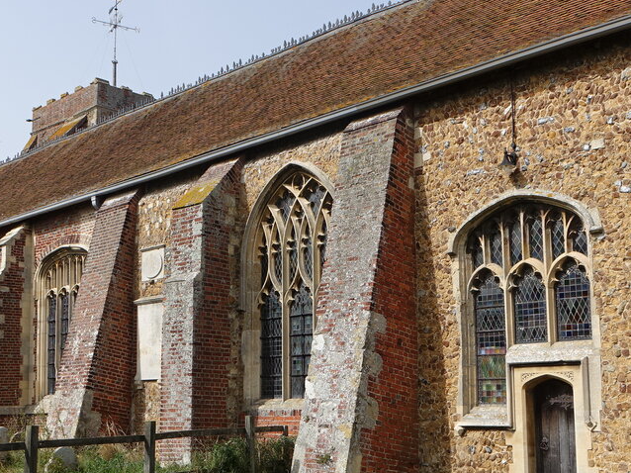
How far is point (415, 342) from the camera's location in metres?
12.5

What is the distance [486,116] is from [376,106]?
1.91m

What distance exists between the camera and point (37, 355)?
20679 millimetres

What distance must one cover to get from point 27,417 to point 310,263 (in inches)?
377

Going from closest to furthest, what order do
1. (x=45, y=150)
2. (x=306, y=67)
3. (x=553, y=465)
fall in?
1. (x=553, y=465)
2. (x=306, y=67)
3. (x=45, y=150)

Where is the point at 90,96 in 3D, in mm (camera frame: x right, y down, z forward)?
(-8731, -5410, 32691)

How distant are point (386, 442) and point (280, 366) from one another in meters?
3.66

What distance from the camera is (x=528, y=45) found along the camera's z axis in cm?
1159

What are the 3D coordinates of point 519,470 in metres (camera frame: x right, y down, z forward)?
(2.74, 3.15, 11.19)

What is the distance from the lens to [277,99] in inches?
664

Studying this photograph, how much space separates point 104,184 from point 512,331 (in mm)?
10485

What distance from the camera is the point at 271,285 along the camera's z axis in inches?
605

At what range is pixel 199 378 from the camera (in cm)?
1450

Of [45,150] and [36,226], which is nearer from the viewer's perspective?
[36,226]

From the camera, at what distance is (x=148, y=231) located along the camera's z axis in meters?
17.3

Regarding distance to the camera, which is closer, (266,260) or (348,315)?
(348,315)

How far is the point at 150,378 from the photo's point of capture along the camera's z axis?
1656cm

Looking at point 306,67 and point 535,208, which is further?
point 306,67

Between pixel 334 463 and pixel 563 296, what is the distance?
3.81 metres

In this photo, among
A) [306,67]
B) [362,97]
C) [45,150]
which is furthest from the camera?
[45,150]

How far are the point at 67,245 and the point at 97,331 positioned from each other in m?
3.76

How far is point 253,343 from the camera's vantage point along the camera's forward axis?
15317mm

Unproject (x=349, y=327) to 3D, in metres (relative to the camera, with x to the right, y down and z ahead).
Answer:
(0.48, 1.29, 11.88)
